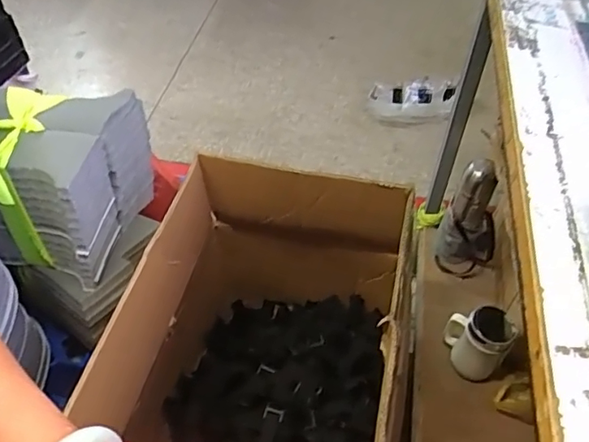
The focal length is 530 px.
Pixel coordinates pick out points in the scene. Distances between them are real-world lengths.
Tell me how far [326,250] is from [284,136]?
0.747 meters

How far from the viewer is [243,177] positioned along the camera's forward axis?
2.761 ft

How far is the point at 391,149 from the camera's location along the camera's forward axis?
1.535 meters

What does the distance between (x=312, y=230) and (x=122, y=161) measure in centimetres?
33.5

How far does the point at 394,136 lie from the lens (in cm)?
164.7

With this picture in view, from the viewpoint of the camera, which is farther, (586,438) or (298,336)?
(298,336)

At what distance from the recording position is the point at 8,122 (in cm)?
79.3

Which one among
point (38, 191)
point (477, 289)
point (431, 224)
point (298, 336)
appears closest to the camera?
point (38, 191)

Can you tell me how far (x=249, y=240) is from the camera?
3.234ft

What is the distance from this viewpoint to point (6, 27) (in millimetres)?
1028

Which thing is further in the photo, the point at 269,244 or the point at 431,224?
the point at 431,224

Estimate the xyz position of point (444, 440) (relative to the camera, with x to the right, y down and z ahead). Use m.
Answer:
(0.250, 0.365, 0.887)

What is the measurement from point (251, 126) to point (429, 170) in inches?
22.07

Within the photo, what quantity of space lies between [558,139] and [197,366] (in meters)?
0.775

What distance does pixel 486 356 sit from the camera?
2.931 ft

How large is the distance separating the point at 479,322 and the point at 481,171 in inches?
10.56

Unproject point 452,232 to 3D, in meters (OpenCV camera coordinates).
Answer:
(0.306, 0.023, 1.034)

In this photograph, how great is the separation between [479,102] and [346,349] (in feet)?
3.496

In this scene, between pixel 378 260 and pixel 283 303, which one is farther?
pixel 283 303

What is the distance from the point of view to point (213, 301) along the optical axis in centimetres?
106.5

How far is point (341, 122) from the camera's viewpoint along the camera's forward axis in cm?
164.9

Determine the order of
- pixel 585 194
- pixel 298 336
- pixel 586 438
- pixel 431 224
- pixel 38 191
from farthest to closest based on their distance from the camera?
pixel 431 224 > pixel 298 336 > pixel 38 191 > pixel 585 194 > pixel 586 438

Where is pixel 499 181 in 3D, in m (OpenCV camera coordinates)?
(0.368, -0.071, 0.958)
